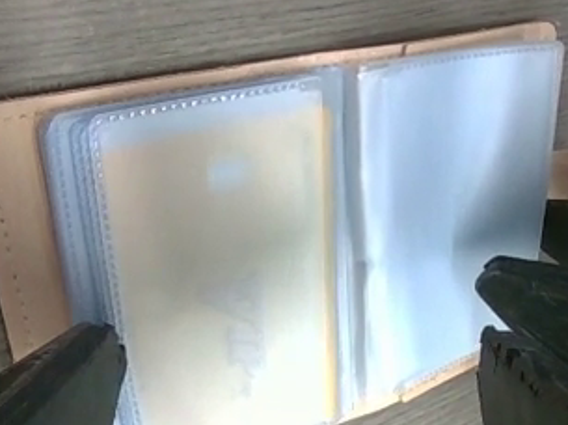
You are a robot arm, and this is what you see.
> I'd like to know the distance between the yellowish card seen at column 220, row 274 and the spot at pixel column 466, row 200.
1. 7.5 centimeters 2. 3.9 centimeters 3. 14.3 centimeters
1. 7.5 centimeters
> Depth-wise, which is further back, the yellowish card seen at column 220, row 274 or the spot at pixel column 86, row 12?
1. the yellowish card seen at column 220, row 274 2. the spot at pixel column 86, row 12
1. the yellowish card seen at column 220, row 274
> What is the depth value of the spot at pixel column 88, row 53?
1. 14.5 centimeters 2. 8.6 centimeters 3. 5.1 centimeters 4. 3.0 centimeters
1. 14.5 centimeters
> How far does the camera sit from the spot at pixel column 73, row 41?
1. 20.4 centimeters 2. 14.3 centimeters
2. 14.3 centimeters
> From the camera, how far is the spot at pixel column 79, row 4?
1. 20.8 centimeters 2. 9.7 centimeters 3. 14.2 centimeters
3. 14.2 centimeters
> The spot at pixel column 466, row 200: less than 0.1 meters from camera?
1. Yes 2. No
2. No
